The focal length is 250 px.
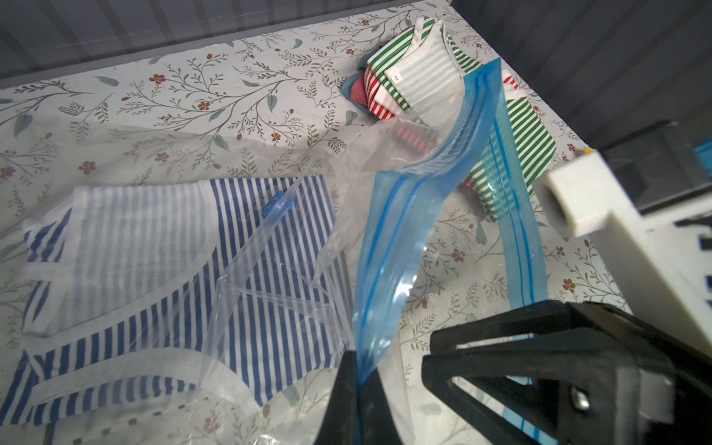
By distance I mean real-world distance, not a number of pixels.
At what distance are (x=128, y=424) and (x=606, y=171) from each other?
0.36 m

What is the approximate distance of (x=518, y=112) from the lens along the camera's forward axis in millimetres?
386

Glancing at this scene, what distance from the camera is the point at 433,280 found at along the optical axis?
0.31 m

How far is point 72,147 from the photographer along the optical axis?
11.48 inches

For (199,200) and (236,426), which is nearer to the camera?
(236,426)

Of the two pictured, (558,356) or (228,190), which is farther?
(228,190)

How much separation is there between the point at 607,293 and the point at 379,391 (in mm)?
443

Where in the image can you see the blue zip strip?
[401, 239]

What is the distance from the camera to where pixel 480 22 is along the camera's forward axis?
1.871 ft

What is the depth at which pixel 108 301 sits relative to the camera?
241 millimetres

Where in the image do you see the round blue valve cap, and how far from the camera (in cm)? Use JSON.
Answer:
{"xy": [275, 204], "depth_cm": 30.2}

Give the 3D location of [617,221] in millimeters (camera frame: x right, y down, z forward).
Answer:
(103, 0, 98)

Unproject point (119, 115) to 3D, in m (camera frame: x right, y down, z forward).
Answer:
(-0.301, -0.126, 0.318)

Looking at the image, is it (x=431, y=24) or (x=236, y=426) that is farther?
(x=431, y=24)

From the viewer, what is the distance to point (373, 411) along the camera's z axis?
0.220 ft

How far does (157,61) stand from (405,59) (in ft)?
1.17

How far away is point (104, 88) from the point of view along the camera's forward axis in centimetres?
32.9

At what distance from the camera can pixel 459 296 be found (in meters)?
0.31

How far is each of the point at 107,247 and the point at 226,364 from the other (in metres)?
0.17
